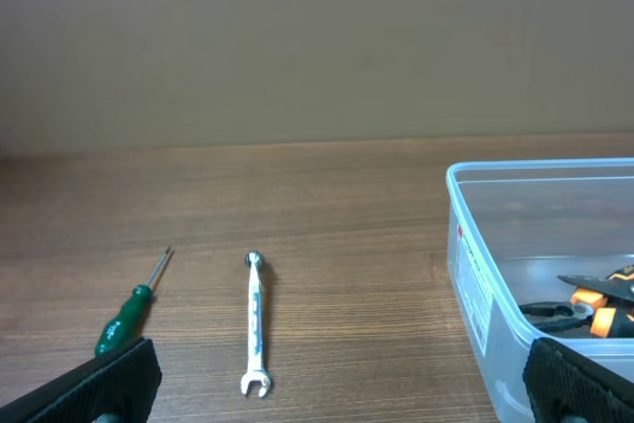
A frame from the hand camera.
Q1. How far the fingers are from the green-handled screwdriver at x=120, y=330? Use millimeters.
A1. Approximately 269 millimeters.

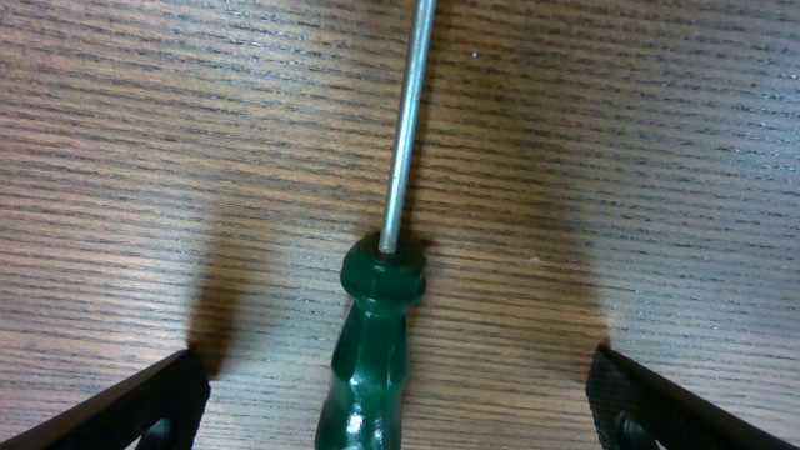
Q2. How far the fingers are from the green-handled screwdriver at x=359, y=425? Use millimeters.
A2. Approximately 16 millimeters.

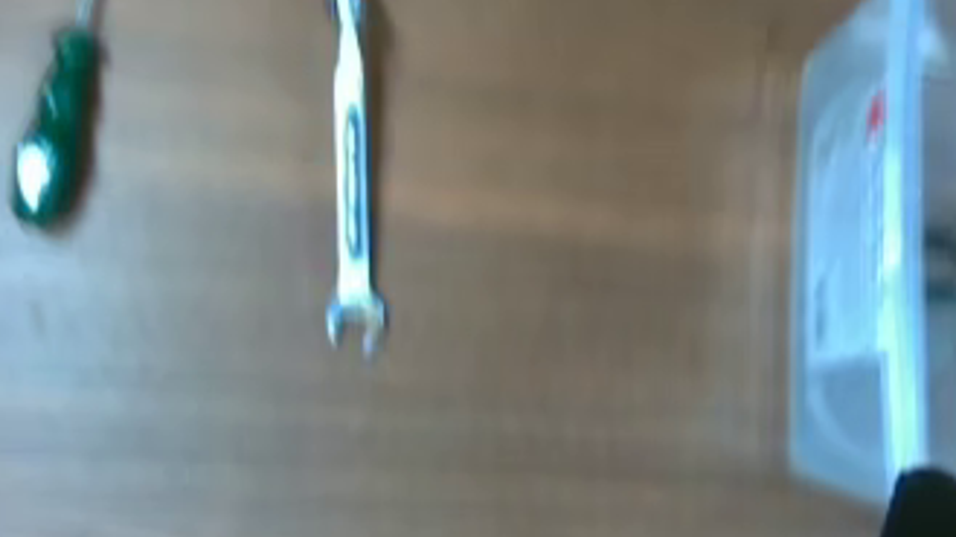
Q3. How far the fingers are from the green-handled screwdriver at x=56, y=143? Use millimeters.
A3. Approximately 276 millimeters.

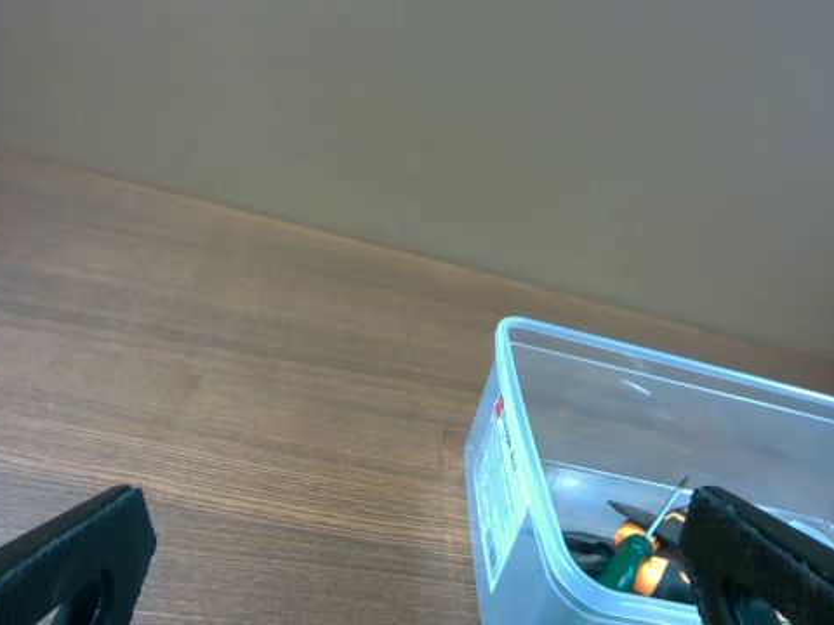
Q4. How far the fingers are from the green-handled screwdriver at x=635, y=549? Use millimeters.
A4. Approximately 257 millimeters.

